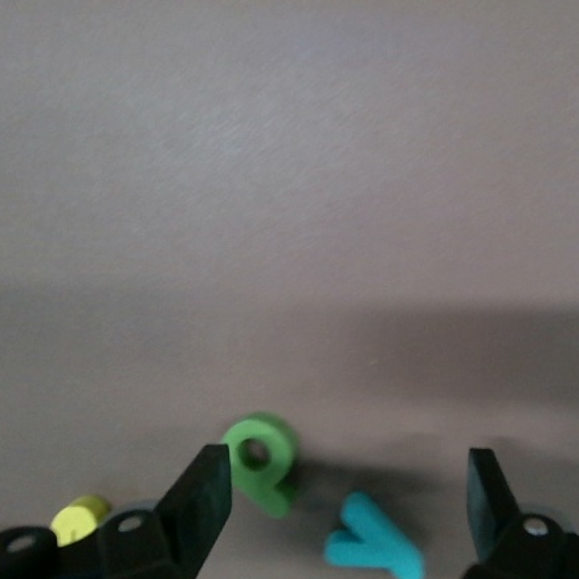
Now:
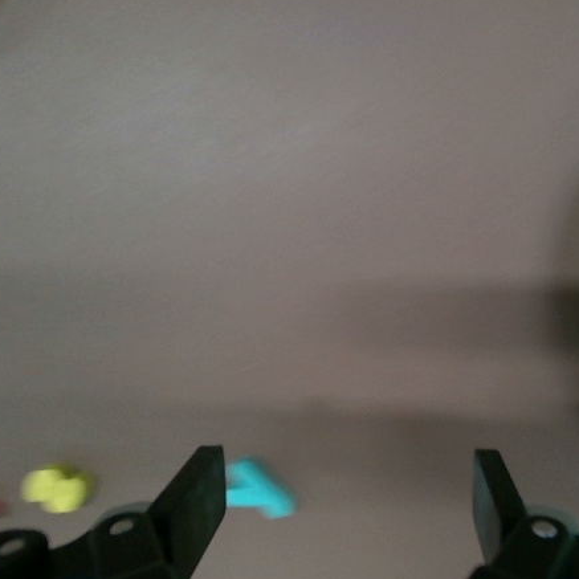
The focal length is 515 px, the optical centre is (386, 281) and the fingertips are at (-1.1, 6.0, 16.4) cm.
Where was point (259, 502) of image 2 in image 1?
[388, 561]
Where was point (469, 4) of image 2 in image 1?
out of view
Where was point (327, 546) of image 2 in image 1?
out of view
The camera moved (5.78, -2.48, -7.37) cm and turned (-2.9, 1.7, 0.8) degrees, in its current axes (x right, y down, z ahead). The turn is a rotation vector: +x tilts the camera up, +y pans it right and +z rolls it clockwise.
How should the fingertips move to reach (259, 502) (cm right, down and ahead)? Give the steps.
In image 1: (388, 561)
Lens distortion: small
With the camera's turn undone = (388, 561) rotated by (2.9, -1.7, -0.8) degrees = (376, 528)
Parallax in x = 376 - 259 = 117 px
Pixels from centre = 376 - 386 = -10 px
Depth = (focal length * move right - pixels from centre * move ahead) / parallax = (515 * 5.78 - (-10) * (-7.37)) / 117 = (2976.7 - 73.7) / 117 = 2903 / 117 = 24.8 cm
Right of the camera = (x - centre x) * depth / focal length = (259 - 386) * 24.8 / 515 = -6.1 cm
Down from the camera = (y - centre y) * depth / focal length = (502 - 281) * 24.8 / 515 = 10.6 cm
From the fingertips = (right, down, depth) - fingertips = (-6.1, 10.6, 24.8) - (-1.1, 6.0, 16.4) = (-5.0, 4.6, 8.4) cm
Between the fingers? no
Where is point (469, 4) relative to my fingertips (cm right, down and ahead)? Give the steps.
In image 1: out of view, so can't triangulate
Depth by eye: about 21.8 cm
Right of the camera: about 3.6 cm
Down from the camera: about -11.9 cm
From the fingertips = (right, down, depth) - fingertips = (3.6, -11.9, 21.8) - (-1.1, 6.0, 16.4) = (4.7, -17.9, 5.4) cm
Between the fingers? no
